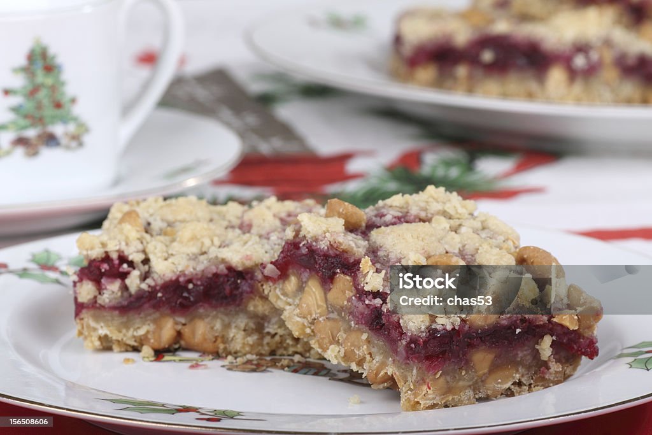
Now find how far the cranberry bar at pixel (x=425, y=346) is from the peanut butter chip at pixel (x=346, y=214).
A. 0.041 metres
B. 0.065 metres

A

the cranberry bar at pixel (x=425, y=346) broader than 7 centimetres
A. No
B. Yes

A

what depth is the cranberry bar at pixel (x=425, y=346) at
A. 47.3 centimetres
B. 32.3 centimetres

B

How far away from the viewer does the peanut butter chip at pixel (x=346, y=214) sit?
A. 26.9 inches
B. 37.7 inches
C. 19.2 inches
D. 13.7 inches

D

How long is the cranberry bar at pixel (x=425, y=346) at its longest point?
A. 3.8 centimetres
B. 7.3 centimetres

B

